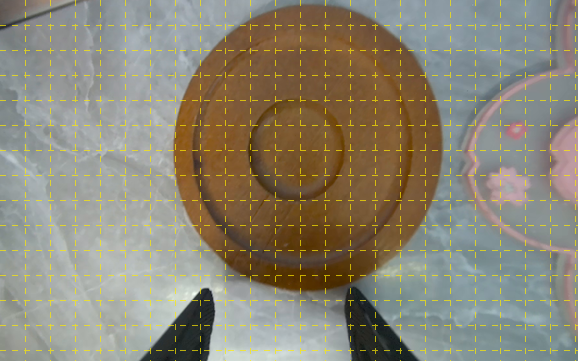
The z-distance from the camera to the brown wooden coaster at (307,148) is 9.4 cm.
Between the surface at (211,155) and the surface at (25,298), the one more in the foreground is the surface at (211,155).
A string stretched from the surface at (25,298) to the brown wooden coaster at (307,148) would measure 17.5 cm.
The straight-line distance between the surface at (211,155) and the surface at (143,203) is 4.7 cm.
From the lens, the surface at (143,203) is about 10.9 cm away.
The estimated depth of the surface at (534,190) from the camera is 9.1 cm.
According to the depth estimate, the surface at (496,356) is 9.7 cm from the camera.
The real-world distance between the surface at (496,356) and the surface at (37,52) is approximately 26.1 cm.
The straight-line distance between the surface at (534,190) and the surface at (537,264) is 2.8 cm.
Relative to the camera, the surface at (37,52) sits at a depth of 11.2 cm.
